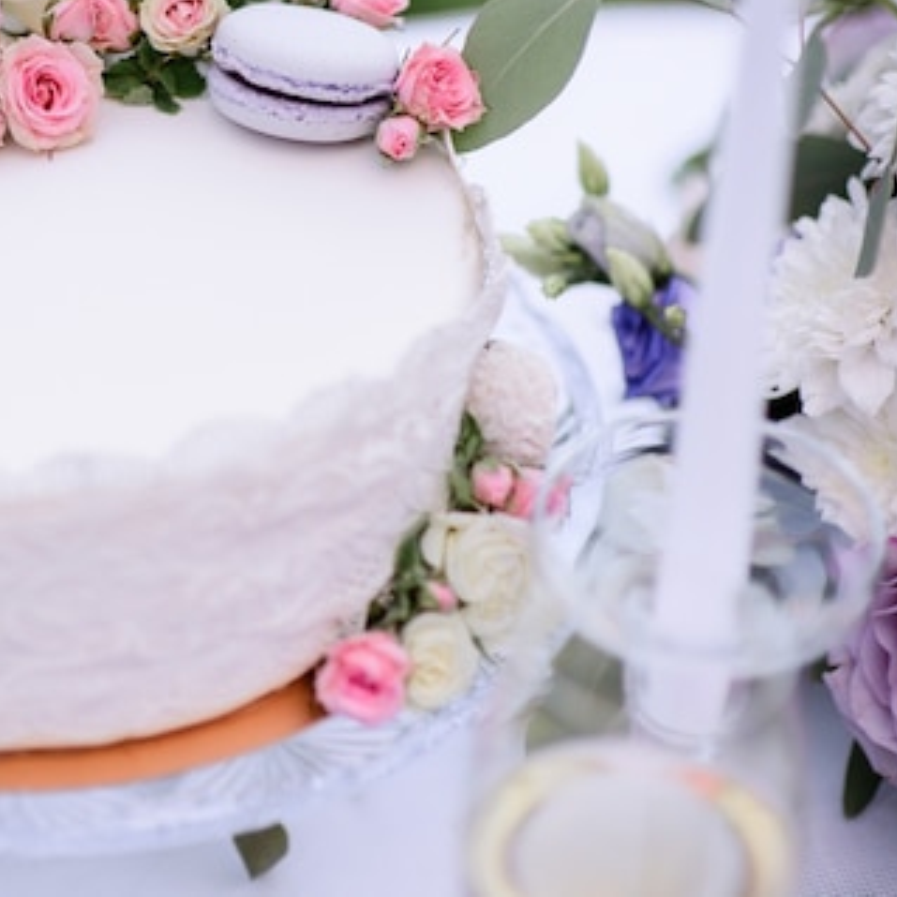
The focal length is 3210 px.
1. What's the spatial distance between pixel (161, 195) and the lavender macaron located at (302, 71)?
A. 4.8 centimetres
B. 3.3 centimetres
A
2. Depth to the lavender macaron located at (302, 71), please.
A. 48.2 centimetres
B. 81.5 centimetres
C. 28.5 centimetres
B
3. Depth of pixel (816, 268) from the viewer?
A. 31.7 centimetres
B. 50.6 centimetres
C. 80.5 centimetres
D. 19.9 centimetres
C
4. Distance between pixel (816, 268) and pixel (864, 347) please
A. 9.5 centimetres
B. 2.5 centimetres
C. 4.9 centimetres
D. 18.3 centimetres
B
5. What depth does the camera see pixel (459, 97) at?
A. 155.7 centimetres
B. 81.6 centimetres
B
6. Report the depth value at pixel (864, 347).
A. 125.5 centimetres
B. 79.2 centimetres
B
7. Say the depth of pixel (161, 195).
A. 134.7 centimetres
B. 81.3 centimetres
B
